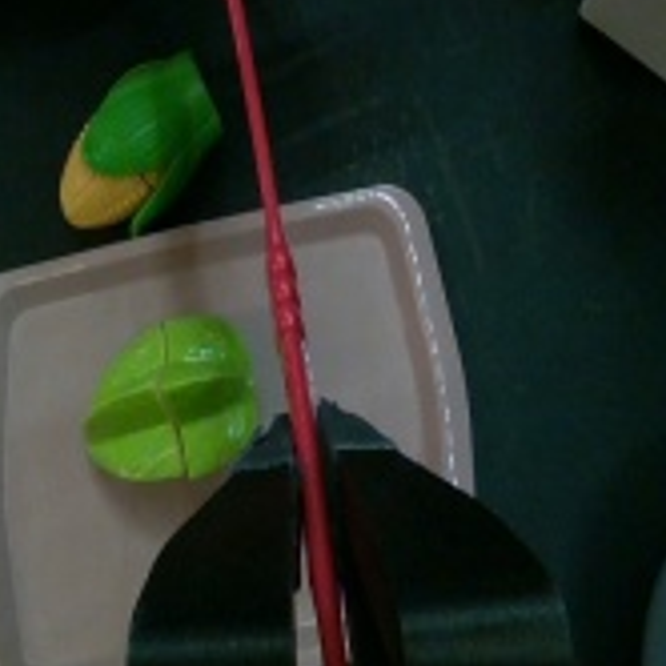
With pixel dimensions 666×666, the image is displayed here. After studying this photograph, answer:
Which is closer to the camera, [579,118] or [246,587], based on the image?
[246,587]

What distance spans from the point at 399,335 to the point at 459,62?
10.5cm

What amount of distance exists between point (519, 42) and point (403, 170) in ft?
0.24

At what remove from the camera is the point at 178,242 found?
0.921ft

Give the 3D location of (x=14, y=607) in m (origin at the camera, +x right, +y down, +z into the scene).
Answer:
(-0.132, 0.085, 0.248)

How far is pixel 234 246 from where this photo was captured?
28.0 centimetres

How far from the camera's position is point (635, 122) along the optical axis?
0.946 feet

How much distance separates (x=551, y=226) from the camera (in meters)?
0.28

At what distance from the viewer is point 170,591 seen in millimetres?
76

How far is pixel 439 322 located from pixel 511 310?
3.2cm

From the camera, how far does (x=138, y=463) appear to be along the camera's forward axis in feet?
0.78

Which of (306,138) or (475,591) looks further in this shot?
(306,138)

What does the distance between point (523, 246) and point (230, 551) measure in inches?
8.71

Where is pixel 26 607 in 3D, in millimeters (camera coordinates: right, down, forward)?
(-127, 85, 248)

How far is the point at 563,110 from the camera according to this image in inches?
11.47

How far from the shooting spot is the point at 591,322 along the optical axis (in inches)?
10.53

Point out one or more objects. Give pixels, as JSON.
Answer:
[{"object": "fruit", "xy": [178, 399]}]
